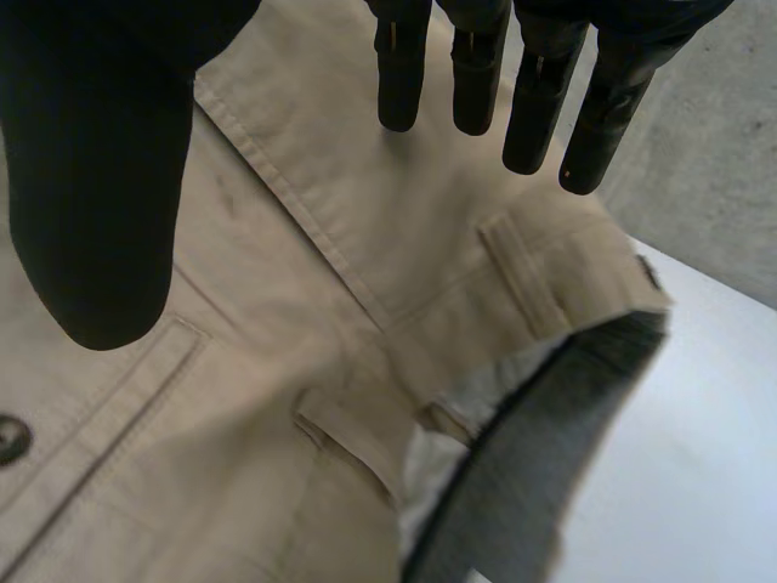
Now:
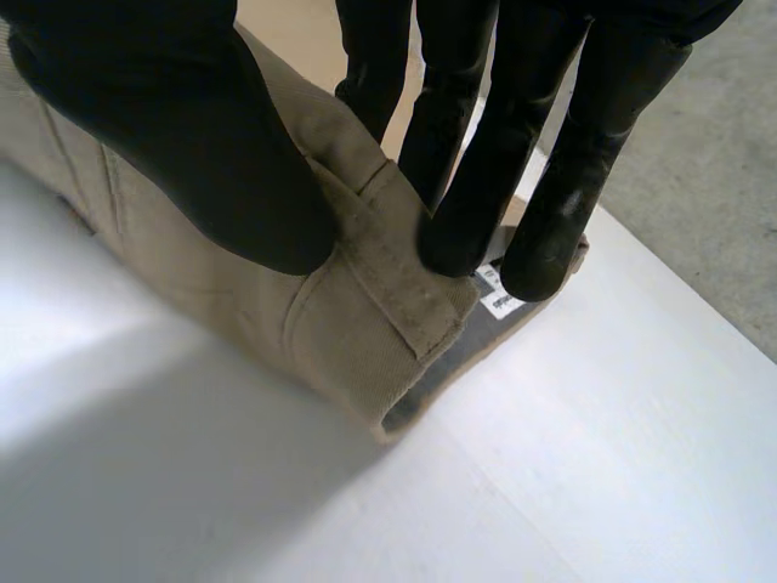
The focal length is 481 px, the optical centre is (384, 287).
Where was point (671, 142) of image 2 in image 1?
out of view
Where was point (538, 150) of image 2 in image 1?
[702, 274]
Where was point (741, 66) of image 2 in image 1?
out of view
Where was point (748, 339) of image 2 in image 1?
out of view
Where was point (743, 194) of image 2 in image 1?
out of view
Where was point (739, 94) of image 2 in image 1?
out of view
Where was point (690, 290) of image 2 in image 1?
out of view
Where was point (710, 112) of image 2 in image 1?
out of view
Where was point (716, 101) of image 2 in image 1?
out of view
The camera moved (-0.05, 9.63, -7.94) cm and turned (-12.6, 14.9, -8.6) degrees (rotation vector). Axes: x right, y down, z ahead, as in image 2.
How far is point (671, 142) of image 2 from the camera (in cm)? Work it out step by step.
Same point in image 1: out of view, so can't triangulate
Estimated depth ≈ 58.6 cm
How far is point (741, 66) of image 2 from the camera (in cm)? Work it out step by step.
Same point in image 1: out of view, so can't triangulate
Estimated depth ≈ 53.1 cm
